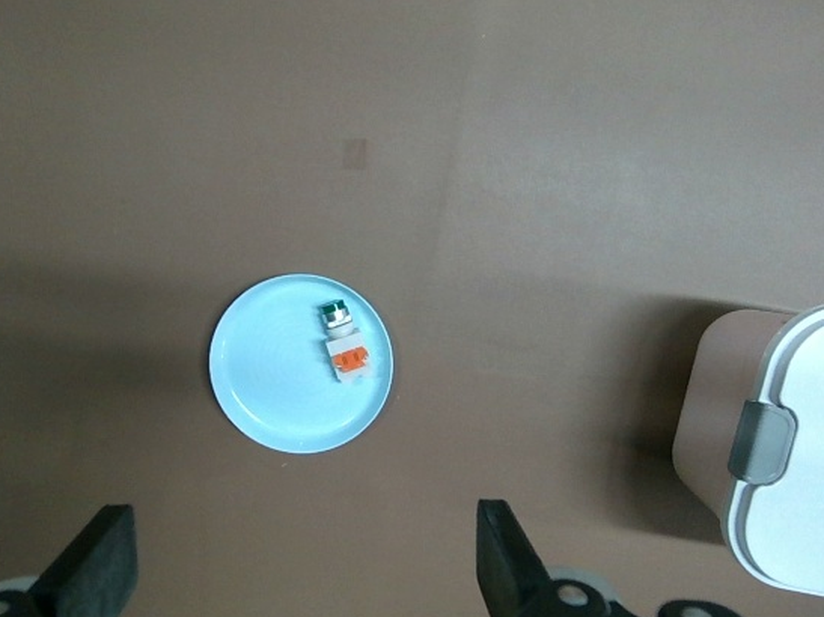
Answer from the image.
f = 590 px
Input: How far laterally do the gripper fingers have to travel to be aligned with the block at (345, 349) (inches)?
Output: 0.3 inches right
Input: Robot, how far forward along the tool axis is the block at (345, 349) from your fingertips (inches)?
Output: Approximately 15.9 inches
